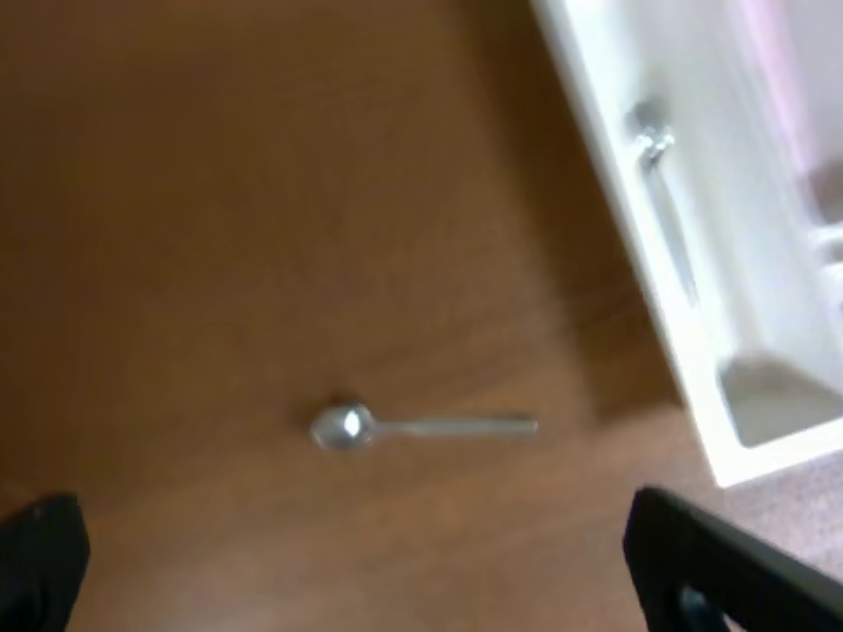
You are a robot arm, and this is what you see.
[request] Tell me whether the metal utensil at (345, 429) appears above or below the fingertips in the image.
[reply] above
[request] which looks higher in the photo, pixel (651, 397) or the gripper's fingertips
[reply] pixel (651, 397)
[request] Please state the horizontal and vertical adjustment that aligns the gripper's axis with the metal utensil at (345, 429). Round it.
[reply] left: 0.01m, down: 0.14m
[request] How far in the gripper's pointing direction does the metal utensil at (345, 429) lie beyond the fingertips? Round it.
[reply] 0.21m
